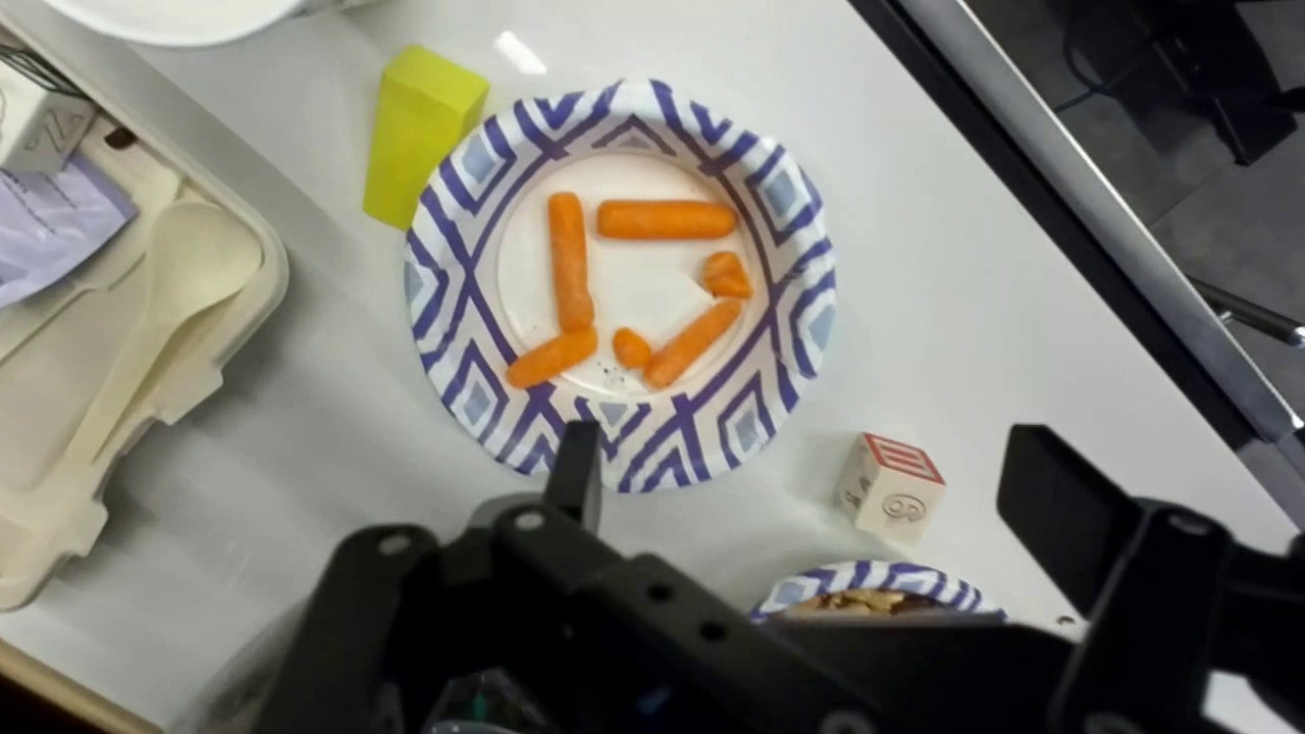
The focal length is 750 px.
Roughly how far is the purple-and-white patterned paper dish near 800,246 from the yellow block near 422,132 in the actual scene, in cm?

13.6 cm

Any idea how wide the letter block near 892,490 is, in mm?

39 mm

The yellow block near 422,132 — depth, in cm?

25.9 cm

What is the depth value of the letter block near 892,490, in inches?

11.7 in

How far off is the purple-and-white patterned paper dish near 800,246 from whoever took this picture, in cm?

25.2 cm

